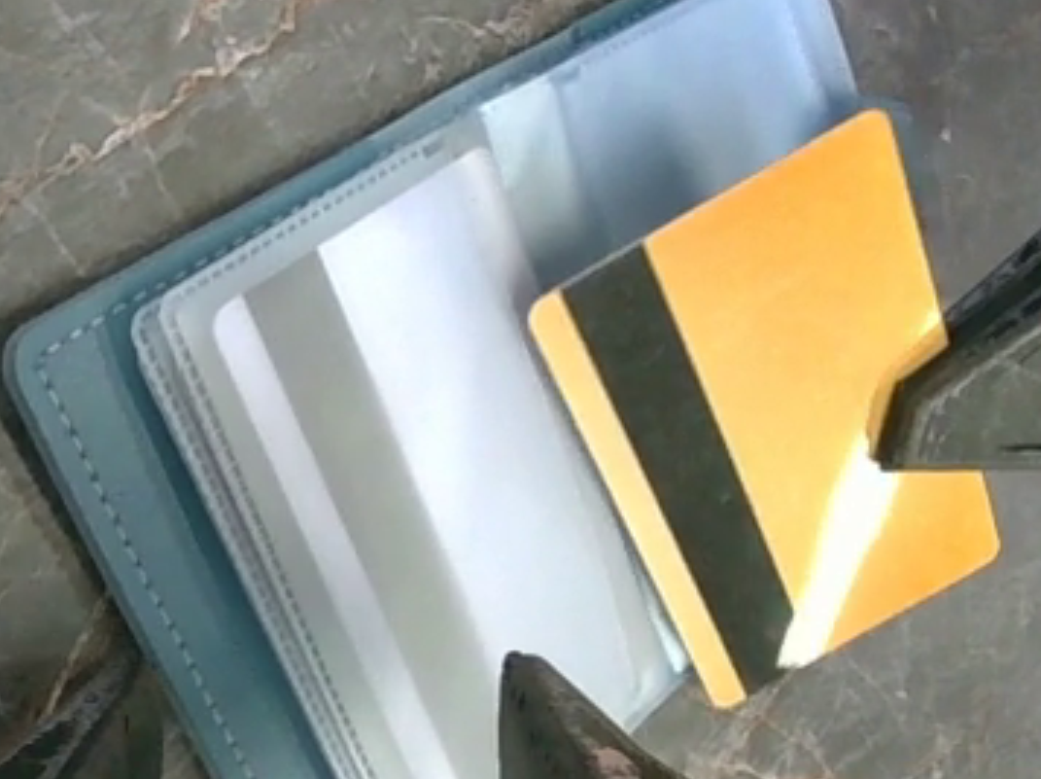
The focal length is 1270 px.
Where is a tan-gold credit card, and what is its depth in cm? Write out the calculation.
Position in the image: (736, 336)
Edge pixels: (614, 498), (944, 336)
Apparent size = √((944 - 614)² + (498 - 336)²) = 368 px
Actual size ≈ 5.3 cm
Distance from the camera = focal length · actual size / apparent size = 1270 · 5.3 / 368 = 18.3 cm
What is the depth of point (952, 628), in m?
0.275
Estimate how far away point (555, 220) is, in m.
0.182
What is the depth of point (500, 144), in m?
0.174
